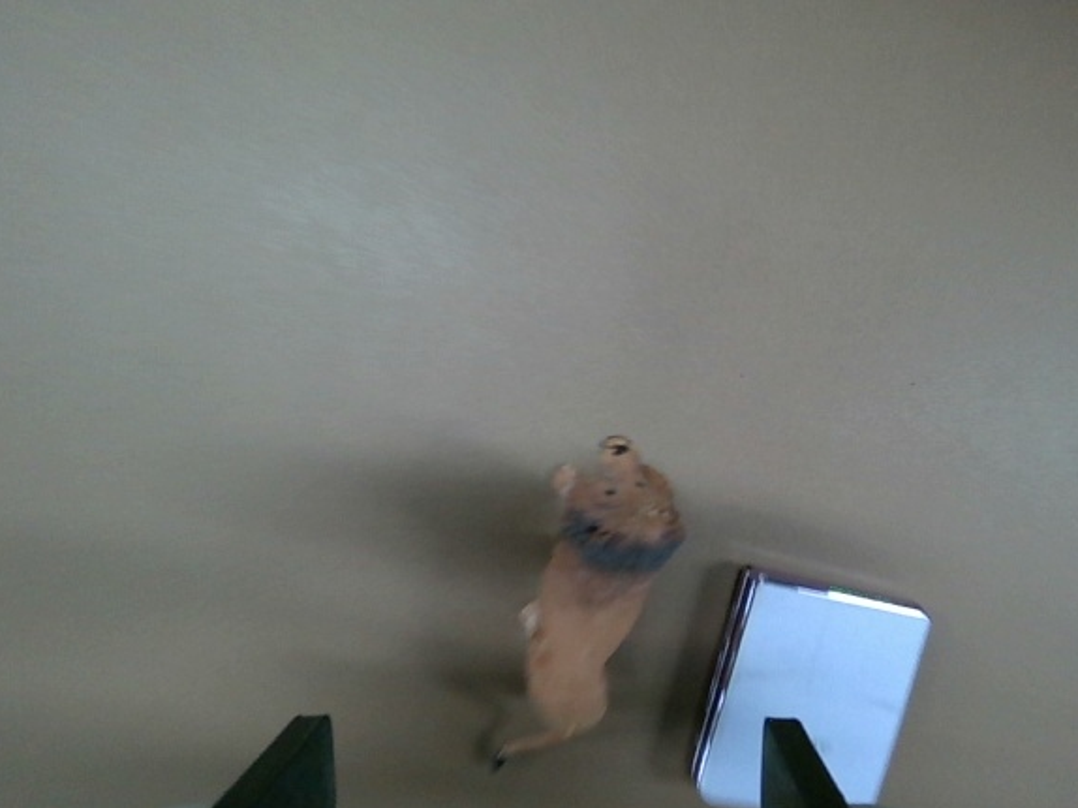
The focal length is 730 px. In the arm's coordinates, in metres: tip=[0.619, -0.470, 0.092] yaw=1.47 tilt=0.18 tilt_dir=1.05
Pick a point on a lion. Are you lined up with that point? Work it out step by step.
Lion: at (620, 521)
Where the gripper would land: (530, 633)
Offset right in the picture: about 0.023 m
Offset up in the picture: about 0.041 m
Picture right, in the arm's axes = (cos(yaw), sin(yaw)) = (cos(1.47), sin(1.47)) = (0.101, 0.995)
Picture up, in the arm's axes = (-sin(yaw), cos(yaw)) = (-0.995, 0.101)
Move = offset right * picture right + offset up * picture up = 0.023 * (0.101, 0.995) + 0.041 * (-0.995, 0.101) = (-0.038, 0.027) m
Target = tip + move = (0.619, -0.470) + (-0.038, 0.027) = (0.581, -0.443) m
Distance to move = sqrt((-0.038)^2 + 0.027^2) = 0.047 m
Lined up (within 0.02 m)? 0.047 >= 0.02, so no
